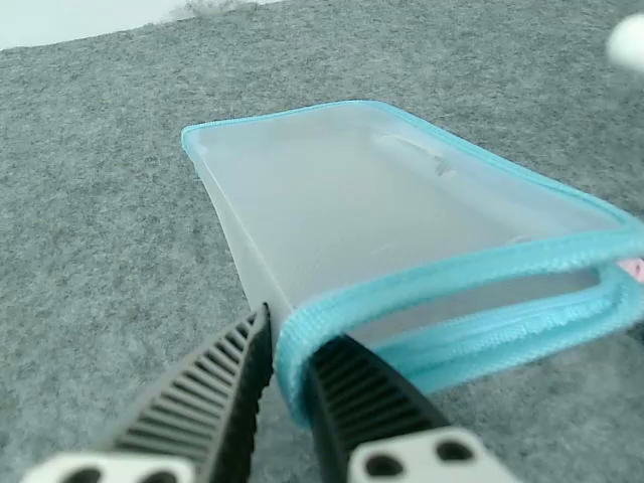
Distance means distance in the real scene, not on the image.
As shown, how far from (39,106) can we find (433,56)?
28.8 centimetres

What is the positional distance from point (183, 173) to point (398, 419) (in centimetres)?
22.9

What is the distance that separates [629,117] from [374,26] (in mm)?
201

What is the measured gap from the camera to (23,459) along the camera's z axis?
7.31 inches

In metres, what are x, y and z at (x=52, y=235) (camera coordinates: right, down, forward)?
(-0.148, -0.004, 0.252)

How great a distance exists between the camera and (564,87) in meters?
0.323

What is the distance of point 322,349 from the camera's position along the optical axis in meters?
0.107

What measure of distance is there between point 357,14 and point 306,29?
49mm

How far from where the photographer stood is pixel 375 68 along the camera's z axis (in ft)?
1.120

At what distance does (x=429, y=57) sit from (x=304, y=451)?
29.3 centimetres

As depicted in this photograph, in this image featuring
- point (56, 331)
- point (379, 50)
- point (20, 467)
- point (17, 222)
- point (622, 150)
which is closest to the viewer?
point (20, 467)

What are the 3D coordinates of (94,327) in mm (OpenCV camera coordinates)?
(-109, 41, 219)

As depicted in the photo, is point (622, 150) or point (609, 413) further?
point (622, 150)

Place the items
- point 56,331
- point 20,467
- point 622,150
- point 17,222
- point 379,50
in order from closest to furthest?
1. point 20,467
2. point 56,331
3. point 17,222
4. point 622,150
5. point 379,50

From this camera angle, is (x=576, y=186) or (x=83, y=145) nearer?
(x=576, y=186)

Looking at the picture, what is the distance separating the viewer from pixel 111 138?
29.7cm

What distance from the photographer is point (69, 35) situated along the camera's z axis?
367 mm

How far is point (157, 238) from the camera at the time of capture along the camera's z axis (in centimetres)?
24.9

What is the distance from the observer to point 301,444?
0.188 m

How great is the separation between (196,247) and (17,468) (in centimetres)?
12.3

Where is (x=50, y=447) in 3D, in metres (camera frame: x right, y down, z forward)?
(-0.112, 0.085, 0.188)

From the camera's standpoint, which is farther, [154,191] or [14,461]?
[154,191]

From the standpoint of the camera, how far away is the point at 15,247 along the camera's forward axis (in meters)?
0.247
